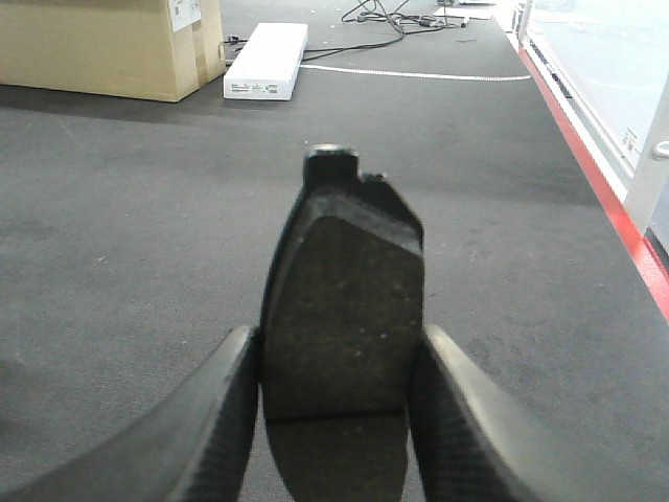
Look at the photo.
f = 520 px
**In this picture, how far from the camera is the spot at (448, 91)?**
Depth: 116.4 cm.

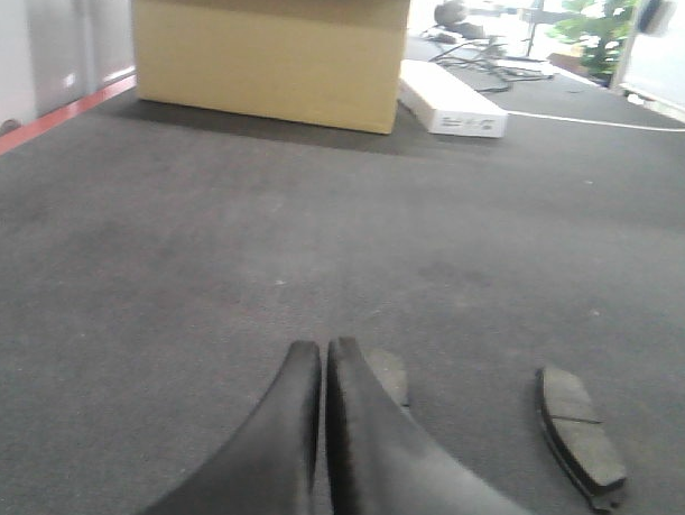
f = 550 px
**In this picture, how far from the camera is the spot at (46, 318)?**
Depth: 39.5 cm.

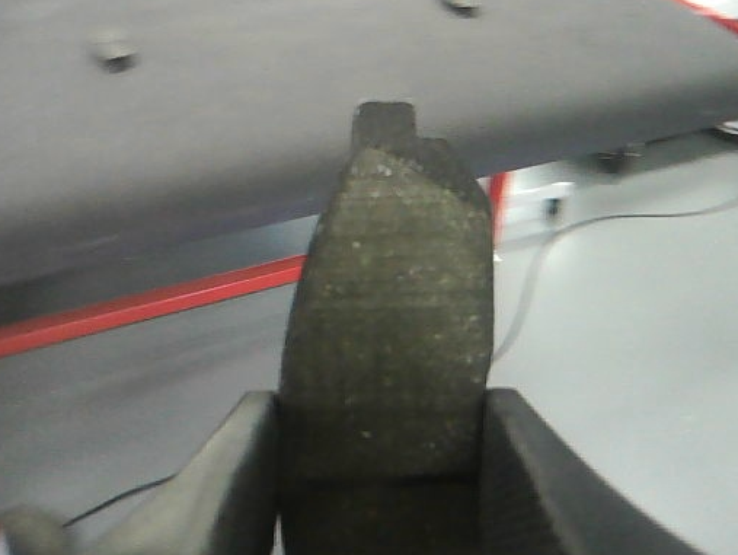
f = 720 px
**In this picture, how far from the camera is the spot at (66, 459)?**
Depth: 131.8 cm.

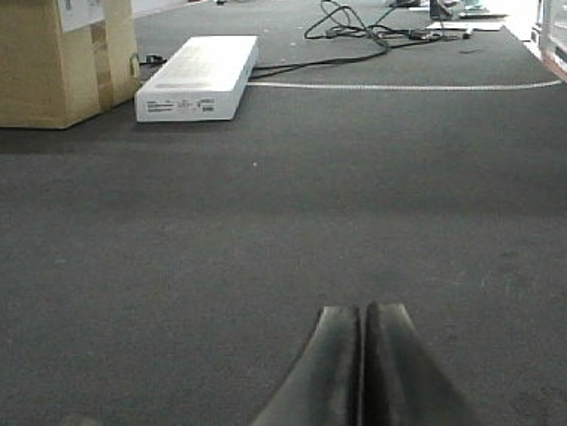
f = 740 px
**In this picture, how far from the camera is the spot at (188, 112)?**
Depth: 108.6 cm.

